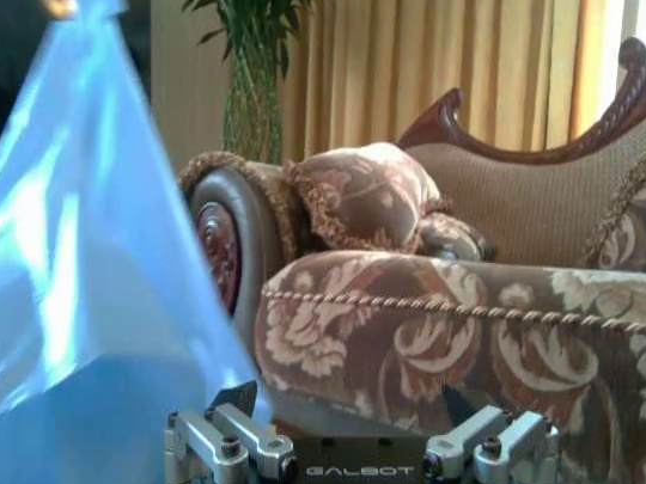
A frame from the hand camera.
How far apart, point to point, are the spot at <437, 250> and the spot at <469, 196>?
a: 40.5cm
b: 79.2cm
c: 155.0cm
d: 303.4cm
a
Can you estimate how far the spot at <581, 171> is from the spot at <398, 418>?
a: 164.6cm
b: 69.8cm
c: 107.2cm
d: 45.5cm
c
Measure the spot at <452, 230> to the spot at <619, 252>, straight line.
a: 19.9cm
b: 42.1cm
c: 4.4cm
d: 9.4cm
b
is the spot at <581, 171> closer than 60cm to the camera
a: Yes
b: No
b
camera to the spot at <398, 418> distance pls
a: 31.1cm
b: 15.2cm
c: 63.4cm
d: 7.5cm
c
